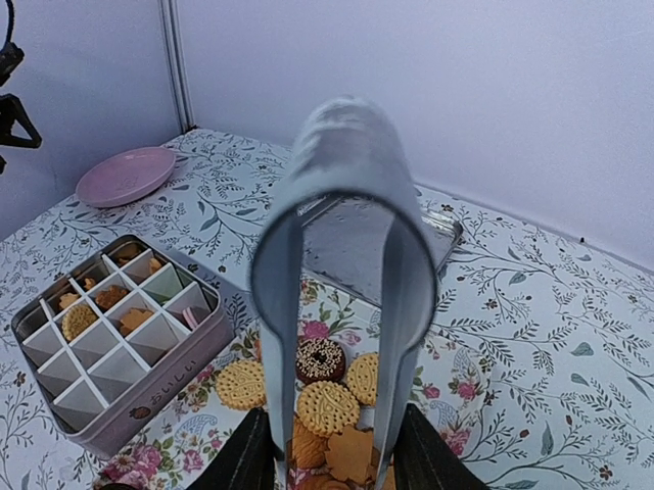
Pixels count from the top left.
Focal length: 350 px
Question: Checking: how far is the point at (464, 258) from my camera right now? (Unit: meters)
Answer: 0.400

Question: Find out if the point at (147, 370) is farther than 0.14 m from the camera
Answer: Yes.

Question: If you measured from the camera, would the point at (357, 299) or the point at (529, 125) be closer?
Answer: point at (357, 299)

